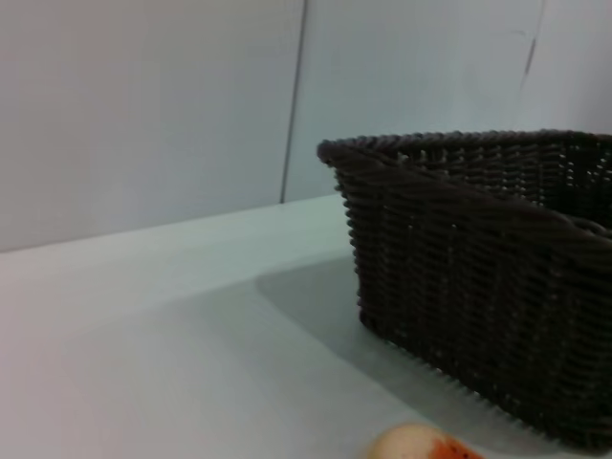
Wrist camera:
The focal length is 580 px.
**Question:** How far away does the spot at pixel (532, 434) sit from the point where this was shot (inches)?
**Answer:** Estimated at 14.1 in.

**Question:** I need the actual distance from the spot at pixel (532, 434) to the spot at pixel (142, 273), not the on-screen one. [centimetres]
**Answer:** Roughly 31.1 cm.

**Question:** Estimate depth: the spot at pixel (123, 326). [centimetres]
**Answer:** That's 41.2 cm.

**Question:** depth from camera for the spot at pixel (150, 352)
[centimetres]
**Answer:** Maybe 39.0 cm.

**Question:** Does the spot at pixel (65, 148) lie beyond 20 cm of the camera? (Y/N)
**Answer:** Y

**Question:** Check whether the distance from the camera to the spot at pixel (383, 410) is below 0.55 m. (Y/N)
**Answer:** Y

